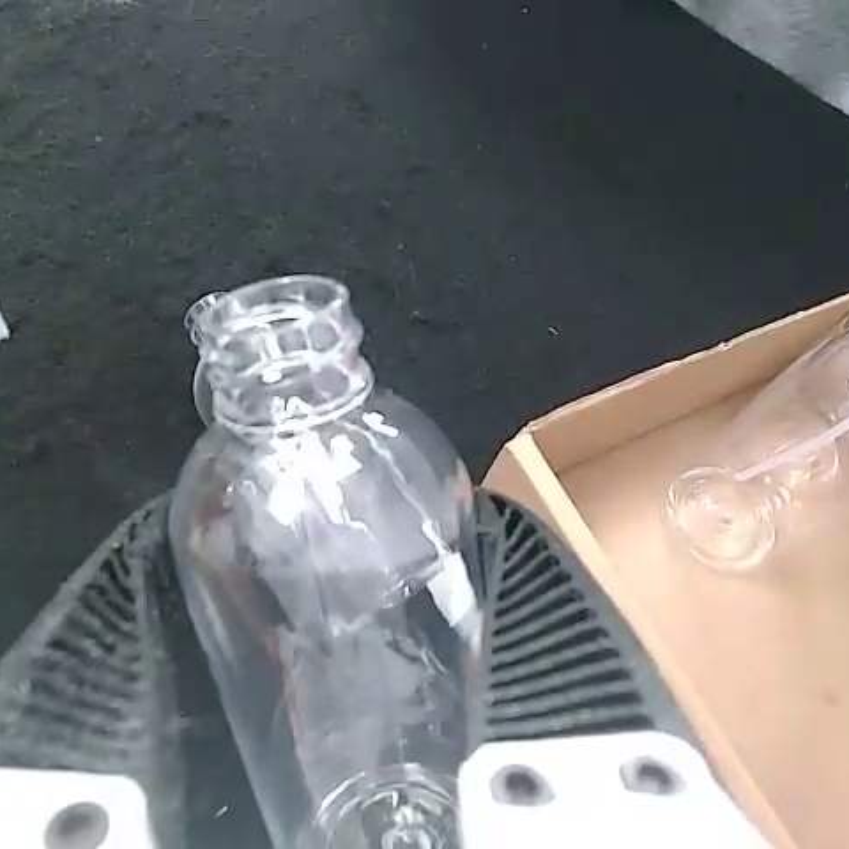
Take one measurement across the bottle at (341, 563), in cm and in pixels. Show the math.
Physical span ≈ 4.3 cm
Edge pixels: (178, 575), (471, 554)
Apparent span = √((471 - 178)² + (575 - 554)²) = 294 px
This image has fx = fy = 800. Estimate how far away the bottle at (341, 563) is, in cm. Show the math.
Distance from the camera = focal length × physical span / apparent span = 800 × 4.3 / 294 = 11.7 cm
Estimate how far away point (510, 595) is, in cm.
10.6
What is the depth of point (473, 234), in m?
0.31
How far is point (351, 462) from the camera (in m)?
0.11
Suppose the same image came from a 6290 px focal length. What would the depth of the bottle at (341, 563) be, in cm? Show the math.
Distance from the camera = focal length × physical span / apparent span = 6290 × 4.3 / 294 = 92.0 cm
